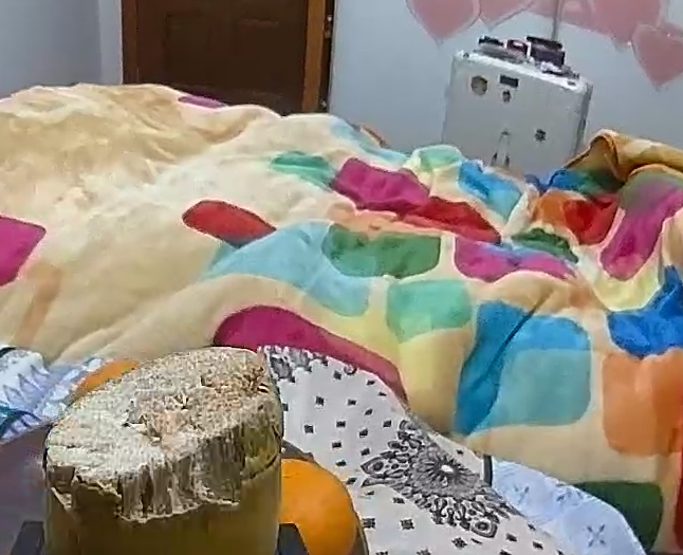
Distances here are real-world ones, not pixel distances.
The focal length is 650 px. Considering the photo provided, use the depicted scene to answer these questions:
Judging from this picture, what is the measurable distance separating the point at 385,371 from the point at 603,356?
213 mm

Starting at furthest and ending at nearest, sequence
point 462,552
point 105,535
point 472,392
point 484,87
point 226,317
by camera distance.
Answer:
point 484,87, point 472,392, point 226,317, point 462,552, point 105,535

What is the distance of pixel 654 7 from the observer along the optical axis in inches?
67.87

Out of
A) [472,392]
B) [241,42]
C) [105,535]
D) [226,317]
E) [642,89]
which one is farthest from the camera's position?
[241,42]

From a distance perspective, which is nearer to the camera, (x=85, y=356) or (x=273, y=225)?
(x=85, y=356)

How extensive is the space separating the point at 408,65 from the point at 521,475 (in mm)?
1690

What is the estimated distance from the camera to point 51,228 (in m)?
0.59

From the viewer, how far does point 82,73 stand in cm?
248.4

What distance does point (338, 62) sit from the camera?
1985 millimetres

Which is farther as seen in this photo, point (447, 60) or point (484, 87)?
point (447, 60)

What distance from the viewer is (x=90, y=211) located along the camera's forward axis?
0.62m

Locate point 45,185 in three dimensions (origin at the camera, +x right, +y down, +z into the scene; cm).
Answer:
(-30.9, -10.7, 64.8)

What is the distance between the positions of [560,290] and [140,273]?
401 mm

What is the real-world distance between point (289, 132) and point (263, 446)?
2.920 ft

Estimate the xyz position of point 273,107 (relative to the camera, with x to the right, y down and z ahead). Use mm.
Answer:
(-250, -695, 2612)

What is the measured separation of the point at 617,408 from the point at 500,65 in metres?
1.28

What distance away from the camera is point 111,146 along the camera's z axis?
30.04 inches

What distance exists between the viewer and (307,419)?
1.363 ft

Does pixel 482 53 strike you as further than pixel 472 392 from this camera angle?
Yes

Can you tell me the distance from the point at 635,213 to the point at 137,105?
2.355ft

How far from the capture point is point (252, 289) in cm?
49.3

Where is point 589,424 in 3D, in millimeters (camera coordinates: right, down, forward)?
(204, 106, 491)

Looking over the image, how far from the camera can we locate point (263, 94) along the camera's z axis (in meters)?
2.60
